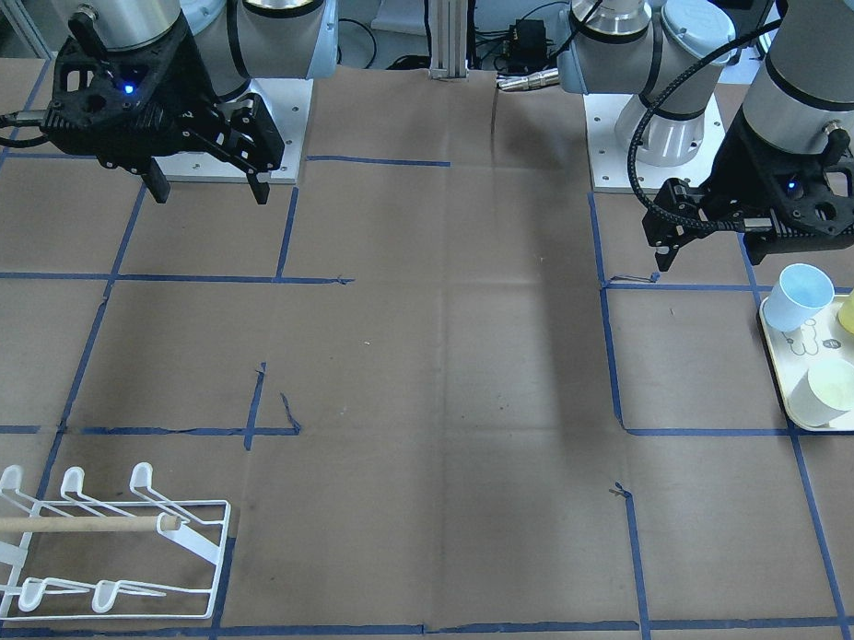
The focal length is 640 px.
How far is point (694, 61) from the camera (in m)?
0.94
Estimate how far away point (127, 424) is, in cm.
83.5
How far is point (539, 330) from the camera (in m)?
0.94
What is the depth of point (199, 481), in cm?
80.3
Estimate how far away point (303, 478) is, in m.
0.82
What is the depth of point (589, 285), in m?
0.98
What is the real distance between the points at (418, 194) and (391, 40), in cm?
150.5
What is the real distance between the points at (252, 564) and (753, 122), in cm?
70.3
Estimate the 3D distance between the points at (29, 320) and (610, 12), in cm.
91.9
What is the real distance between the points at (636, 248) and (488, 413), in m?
0.38
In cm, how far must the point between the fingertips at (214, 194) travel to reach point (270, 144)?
10.1
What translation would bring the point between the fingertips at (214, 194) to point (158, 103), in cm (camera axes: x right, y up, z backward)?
1.6, 3.8, 12.8
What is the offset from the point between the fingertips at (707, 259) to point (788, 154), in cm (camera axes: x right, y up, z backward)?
0.4, 5.5, 16.1
